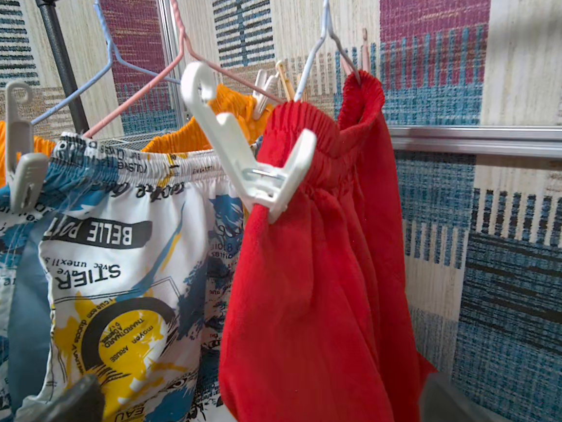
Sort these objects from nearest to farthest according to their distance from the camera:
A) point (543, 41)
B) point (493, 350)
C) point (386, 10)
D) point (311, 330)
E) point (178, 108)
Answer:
point (311, 330)
point (543, 41)
point (386, 10)
point (493, 350)
point (178, 108)

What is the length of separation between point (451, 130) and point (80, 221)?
0.421 metres

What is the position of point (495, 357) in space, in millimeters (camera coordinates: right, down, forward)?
(319, 205, 511)

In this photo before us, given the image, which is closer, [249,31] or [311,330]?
[311,330]

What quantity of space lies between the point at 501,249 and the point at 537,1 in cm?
27.9

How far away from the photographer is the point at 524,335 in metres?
0.478

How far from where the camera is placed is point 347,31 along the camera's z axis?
1.662 ft

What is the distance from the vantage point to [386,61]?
48.5 cm

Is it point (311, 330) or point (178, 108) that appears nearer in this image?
point (311, 330)

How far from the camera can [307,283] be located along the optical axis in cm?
14.7

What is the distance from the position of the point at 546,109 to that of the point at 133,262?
1.513ft

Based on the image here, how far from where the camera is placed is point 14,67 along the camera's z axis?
1.840ft

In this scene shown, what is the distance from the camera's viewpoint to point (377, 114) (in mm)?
304

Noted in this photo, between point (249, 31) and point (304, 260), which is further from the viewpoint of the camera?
point (249, 31)

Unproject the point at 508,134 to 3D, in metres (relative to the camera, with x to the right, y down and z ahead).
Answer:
(0.259, -0.081, 0.391)

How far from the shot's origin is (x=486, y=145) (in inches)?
16.25

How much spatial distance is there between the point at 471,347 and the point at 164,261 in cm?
50.2

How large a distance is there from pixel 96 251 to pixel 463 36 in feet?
1.521

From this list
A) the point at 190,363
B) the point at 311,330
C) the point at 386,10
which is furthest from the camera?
the point at 386,10

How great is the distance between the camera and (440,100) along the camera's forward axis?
45.8 cm

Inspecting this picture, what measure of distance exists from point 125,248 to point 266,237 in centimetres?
15.2

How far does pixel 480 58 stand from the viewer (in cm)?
41.5

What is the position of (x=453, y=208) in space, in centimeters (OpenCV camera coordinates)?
(24.9, -0.3, 49.3)
